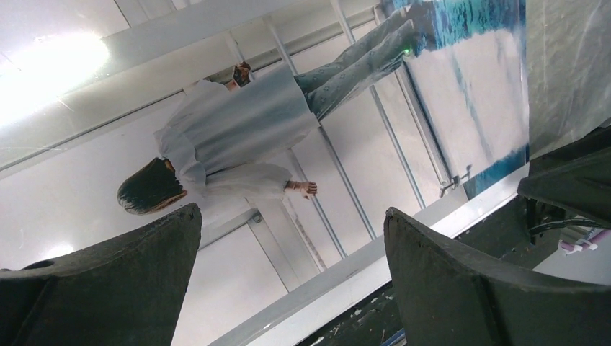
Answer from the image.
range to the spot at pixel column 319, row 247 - 20.8 centimeters
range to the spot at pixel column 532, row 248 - 33.2 centimeters
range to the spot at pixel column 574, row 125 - 29.0 centimeters
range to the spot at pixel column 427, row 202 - 23.5 centimeters
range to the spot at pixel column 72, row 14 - 11.4 centimeters
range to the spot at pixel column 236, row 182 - 16.0 centimeters
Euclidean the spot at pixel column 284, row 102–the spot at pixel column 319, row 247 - 10.0 centimeters
